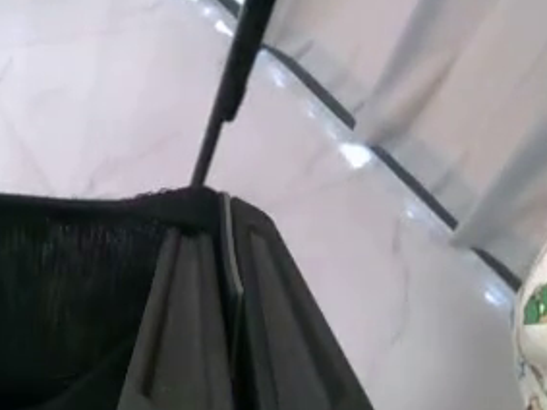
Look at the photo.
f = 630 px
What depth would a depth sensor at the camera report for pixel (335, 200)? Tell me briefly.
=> Depth: 1.67 m.
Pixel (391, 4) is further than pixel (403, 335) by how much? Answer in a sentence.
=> It's 0.27 m deeper.
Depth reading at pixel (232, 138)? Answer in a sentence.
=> The depth is 1.71 m.
